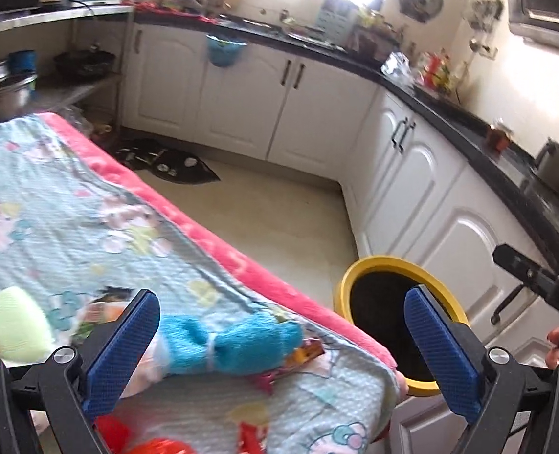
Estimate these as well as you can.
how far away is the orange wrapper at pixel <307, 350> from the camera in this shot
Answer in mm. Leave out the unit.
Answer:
288
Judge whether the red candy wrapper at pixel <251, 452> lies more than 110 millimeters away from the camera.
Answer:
Yes
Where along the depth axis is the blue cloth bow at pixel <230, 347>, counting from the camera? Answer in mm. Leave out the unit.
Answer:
233
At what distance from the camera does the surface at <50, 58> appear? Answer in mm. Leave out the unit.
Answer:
981
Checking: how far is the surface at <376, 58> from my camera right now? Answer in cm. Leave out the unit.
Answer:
154.6
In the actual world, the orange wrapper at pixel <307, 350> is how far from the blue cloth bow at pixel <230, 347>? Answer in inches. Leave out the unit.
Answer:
3.6
